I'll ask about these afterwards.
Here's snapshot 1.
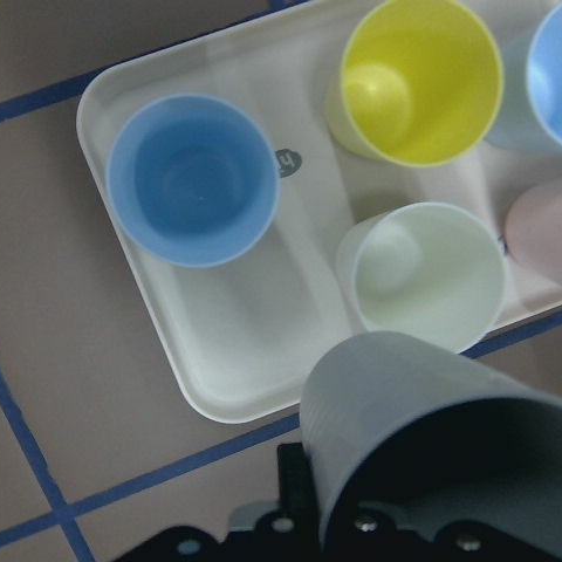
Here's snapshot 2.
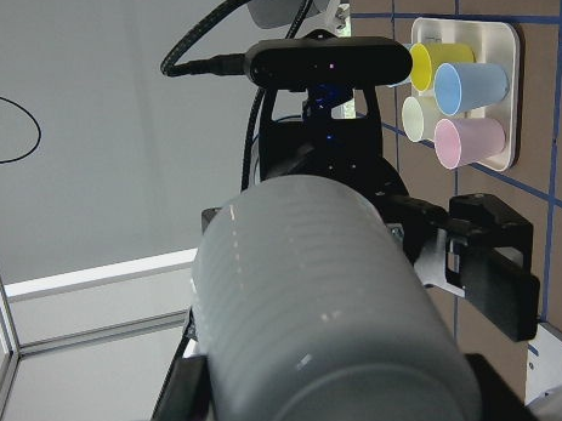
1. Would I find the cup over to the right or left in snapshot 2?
right
